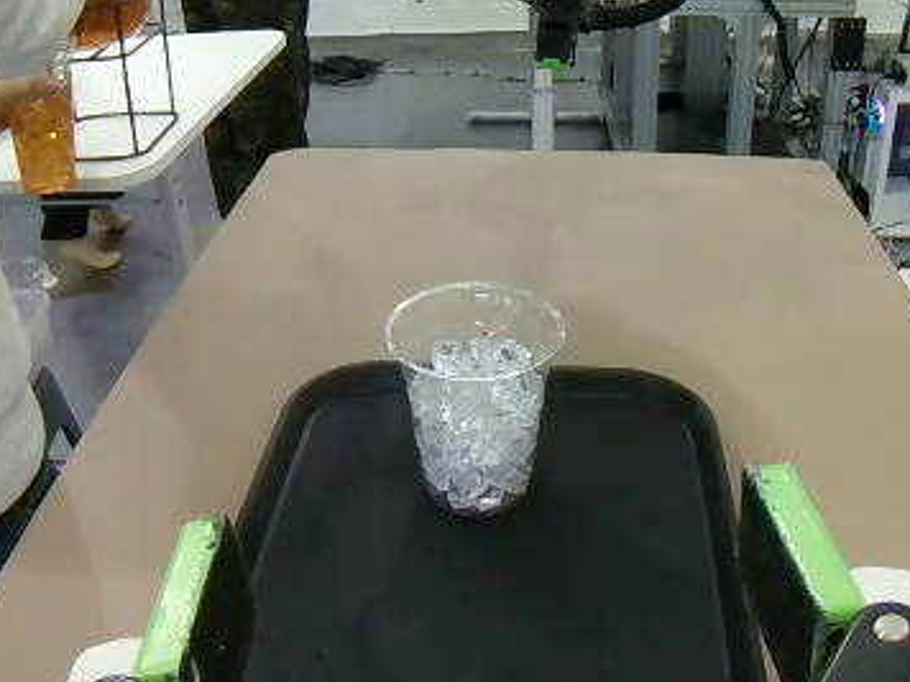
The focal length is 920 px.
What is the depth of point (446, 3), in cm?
415.8
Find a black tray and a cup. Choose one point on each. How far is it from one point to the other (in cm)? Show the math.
Black tray: at (558, 652), depth ≈ 41.3 cm
Cup: at (471, 341), depth ≈ 50.1 cm
Gap across the image ≈ 15.0 cm
Depth gap = 50.1 − 41.3 = 8.8 cm
Total distance = √(gap across the image² + depth gap²) = √(15.0² + 8.8²) = 17.4 cm
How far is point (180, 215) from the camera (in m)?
1.24
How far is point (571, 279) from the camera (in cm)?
72.6
